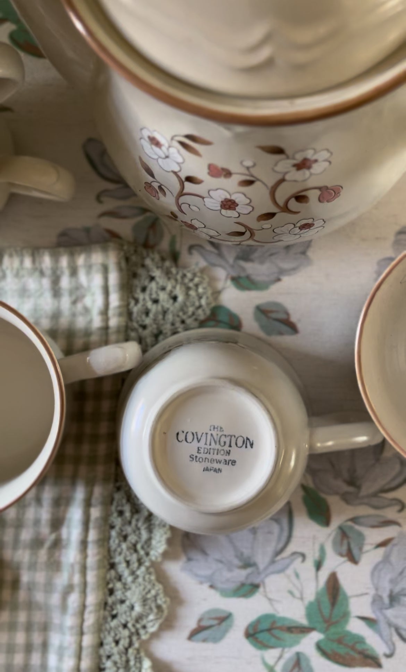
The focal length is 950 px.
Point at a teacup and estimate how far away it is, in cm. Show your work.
Position in the image: (221, 430)
Edges: (120, 426), (380, 440)
Size in the image = sqrt((380 - 120)^2 + (440 - 426)^2) = 260 px
Actual size ≈ 11.1 cm
Distance from the camera = focal length * actual size / size in the image = 950 * 11.1 / 260 = 40.6 cm
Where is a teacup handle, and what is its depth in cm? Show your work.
Position in the image: (100, 361)
Edges: (61, 371), (141, 352)
Size in the image = sqrt((141 - 61)^2 + (371 - 352)^2) = 82 px
Actual size ≈ 3.4 cm
Distance from the camera = focal length * actual size / size in the image = 950 * 3.4 / 82 = 39.4 cm
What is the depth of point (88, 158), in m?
0.45
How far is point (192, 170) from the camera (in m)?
0.33
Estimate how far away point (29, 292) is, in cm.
44.6
